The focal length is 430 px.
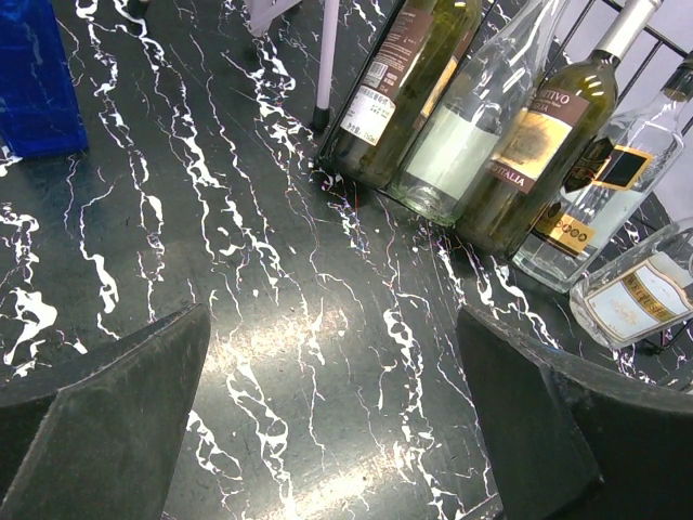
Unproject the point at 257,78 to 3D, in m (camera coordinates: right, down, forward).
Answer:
(-0.095, -0.215, 0.491)

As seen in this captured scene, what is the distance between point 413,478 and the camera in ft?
1.256

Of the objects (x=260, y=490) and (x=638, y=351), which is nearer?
(x=260, y=490)

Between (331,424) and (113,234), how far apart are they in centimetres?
25.4

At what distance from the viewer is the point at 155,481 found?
0.348 feet

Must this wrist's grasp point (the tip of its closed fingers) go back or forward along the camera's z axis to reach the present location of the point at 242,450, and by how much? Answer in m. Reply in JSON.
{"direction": "forward", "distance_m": 0.193}

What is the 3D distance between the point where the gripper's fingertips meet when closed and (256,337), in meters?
0.246

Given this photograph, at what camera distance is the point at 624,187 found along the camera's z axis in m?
0.434

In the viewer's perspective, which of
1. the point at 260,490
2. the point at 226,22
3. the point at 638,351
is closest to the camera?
the point at 260,490

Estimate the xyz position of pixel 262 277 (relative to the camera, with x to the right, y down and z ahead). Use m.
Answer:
(-0.072, 0.014, 0.403)

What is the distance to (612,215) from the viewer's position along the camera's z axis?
44.6 cm

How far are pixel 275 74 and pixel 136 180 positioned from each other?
21.6 centimetres

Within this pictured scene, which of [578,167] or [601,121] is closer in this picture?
[601,121]

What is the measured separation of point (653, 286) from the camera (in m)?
0.419

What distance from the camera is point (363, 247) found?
1.495 ft

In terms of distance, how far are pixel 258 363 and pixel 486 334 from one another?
282 millimetres

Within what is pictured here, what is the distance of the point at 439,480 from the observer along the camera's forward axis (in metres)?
0.391

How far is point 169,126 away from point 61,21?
15.6 centimetres

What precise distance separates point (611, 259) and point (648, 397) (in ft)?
2.054

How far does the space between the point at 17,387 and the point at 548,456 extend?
0.104 m

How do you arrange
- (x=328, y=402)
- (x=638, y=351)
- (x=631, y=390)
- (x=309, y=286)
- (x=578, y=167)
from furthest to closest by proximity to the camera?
(x=638, y=351) > (x=578, y=167) > (x=309, y=286) > (x=328, y=402) > (x=631, y=390)

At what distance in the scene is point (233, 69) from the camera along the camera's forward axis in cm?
48.3

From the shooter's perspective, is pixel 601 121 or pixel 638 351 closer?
pixel 601 121

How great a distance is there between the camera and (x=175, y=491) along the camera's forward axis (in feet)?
1.035

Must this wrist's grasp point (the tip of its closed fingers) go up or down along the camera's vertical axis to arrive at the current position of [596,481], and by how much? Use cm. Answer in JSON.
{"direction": "down", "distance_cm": 1.9}

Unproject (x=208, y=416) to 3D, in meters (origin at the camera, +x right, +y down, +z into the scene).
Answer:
(-0.105, 0.124, 0.342)

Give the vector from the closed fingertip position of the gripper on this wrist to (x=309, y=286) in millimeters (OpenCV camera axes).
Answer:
(-27, 4, 268)
